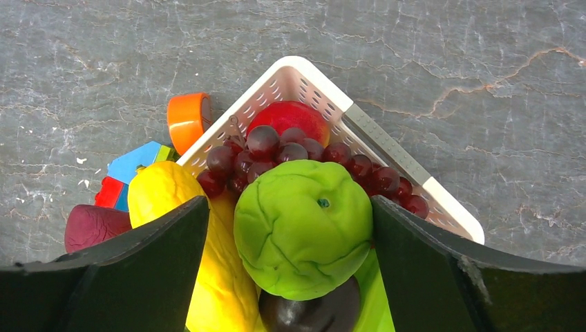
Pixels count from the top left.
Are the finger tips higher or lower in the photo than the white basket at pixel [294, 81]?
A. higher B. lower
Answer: B
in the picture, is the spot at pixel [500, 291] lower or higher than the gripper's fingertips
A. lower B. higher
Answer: A
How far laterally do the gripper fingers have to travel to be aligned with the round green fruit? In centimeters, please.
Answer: 0.7 cm to the right
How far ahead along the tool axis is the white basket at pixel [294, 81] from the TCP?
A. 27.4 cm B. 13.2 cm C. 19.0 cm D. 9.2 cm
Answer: B
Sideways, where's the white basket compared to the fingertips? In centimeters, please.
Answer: 0.4 cm to the right
